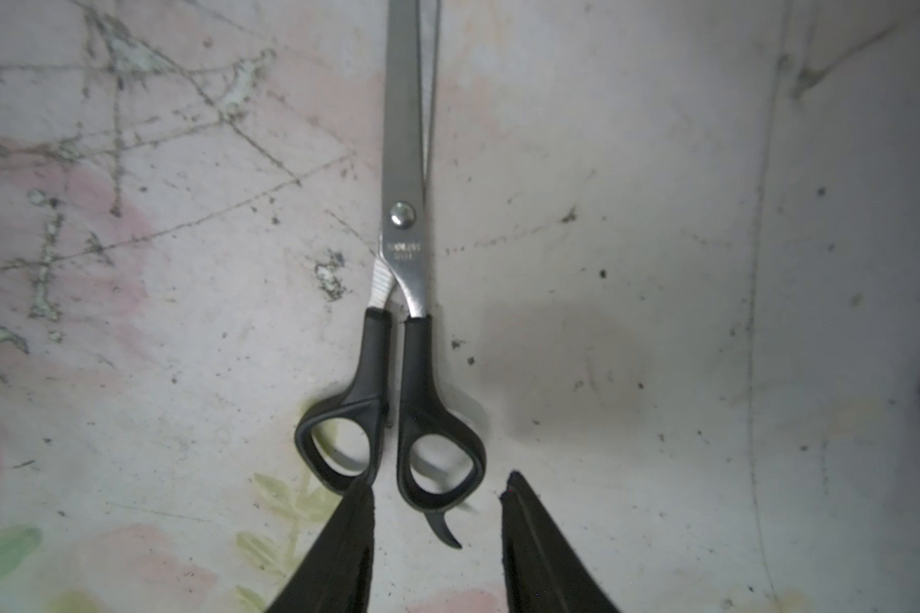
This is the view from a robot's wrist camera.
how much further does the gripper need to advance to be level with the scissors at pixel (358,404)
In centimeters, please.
~1.5 centimeters
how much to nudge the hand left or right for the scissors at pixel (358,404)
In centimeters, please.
2.3 centimeters to the left
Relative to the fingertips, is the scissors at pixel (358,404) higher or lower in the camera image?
higher
